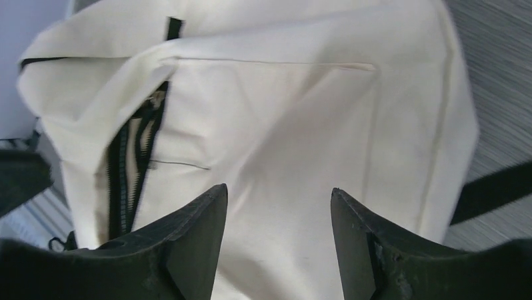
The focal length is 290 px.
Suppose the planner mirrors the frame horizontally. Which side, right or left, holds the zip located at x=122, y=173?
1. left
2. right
2
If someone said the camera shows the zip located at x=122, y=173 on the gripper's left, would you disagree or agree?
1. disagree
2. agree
2
